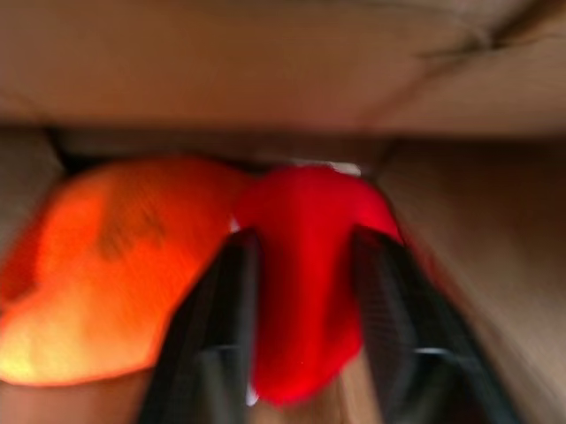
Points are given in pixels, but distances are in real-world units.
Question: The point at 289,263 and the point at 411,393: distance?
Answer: 3.9 centimeters.

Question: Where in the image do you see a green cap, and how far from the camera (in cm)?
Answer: Green cap not found.

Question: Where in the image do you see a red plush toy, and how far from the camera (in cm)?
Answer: 309,256, 8.8 centimeters

